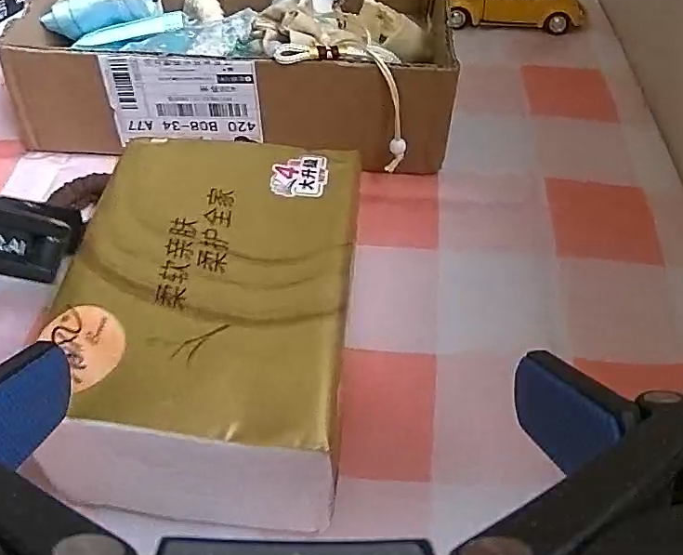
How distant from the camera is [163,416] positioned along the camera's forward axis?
0.590 ft

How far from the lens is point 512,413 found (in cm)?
25.1

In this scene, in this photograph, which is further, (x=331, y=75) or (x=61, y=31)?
(x=61, y=31)

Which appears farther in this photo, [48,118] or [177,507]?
[48,118]

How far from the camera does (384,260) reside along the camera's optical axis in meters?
0.302

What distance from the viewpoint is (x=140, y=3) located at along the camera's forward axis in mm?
339

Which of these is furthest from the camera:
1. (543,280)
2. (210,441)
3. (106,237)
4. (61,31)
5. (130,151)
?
(61,31)

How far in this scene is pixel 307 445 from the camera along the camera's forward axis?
0.583ft

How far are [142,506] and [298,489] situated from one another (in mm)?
58

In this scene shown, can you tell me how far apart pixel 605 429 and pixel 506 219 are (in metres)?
0.226

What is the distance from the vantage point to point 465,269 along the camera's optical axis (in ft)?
0.979

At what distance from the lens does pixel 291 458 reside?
0.589 feet

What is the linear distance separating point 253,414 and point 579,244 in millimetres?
191

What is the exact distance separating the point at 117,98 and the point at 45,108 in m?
0.043

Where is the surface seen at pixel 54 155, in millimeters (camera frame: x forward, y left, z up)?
(346, 154, 63)

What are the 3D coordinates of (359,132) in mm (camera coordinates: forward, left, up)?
(321, -9, 68)

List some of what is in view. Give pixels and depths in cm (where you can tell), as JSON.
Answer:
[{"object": "tissue pack", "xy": [217, 290], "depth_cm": 20.9}, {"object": "box", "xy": [227, 104], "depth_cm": 31.2}, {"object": "scrunchie", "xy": [78, 192]}]

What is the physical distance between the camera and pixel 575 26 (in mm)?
452
